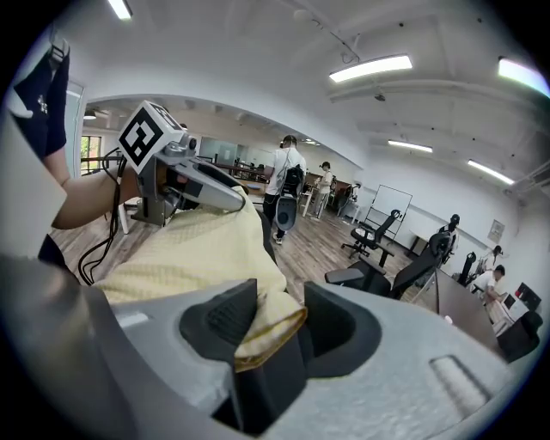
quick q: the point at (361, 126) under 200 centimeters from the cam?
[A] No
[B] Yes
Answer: [A]
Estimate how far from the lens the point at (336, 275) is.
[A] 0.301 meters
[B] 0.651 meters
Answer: [B]
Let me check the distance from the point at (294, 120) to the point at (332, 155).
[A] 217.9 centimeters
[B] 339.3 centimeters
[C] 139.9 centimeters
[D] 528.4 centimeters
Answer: [B]
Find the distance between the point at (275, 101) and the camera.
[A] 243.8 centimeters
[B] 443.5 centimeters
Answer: [A]
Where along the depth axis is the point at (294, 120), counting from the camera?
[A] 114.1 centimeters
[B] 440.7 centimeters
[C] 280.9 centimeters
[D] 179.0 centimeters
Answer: [C]
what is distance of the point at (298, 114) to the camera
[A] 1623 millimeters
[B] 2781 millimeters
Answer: [B]
